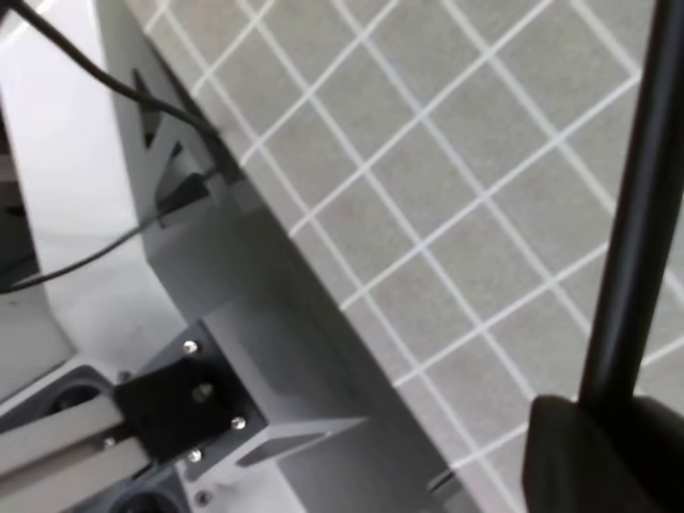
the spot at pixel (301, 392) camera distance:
428mm
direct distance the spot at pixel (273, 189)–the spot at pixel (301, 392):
150mm
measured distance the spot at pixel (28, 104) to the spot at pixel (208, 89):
164mm
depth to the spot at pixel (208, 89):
350mm
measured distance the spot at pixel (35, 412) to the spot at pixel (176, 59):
264mm
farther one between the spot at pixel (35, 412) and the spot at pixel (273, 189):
the spot at pixel (35, 412)
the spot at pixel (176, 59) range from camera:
358mm
